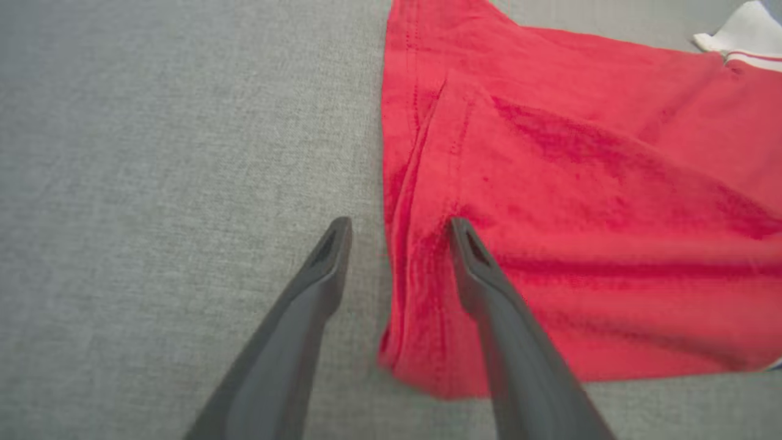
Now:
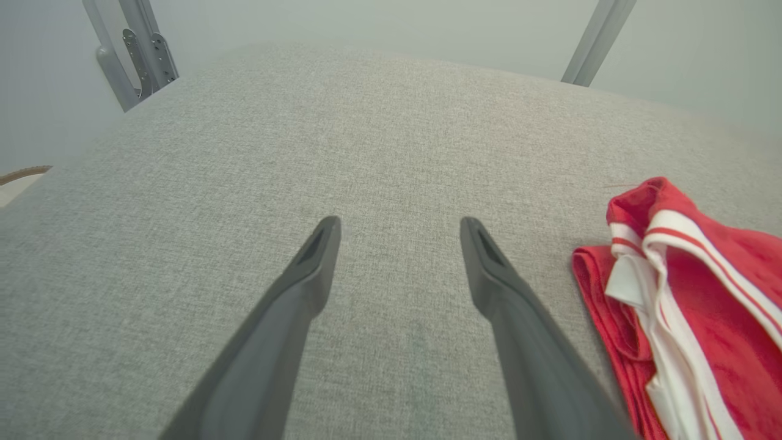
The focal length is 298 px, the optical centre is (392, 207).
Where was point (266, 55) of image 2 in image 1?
out of view
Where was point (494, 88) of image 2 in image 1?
out of view
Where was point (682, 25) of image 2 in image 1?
out of view
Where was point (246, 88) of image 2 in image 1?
out of view
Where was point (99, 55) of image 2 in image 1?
out of view
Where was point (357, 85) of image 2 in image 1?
out of view
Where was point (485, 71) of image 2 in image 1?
out of view
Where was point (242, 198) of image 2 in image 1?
[138, 78]
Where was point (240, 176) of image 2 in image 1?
[137, 54]
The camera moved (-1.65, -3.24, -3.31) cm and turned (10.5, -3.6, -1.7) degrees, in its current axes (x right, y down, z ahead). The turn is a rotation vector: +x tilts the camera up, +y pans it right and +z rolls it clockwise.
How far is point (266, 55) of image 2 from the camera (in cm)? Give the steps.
In image 1: out of view, so can't triangulate
Depth by eye ≈ 35.8 cm
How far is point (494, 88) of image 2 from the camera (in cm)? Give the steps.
In image 1: out of view, so can't triangulate
Depth by eye ≈ 33.7 cm
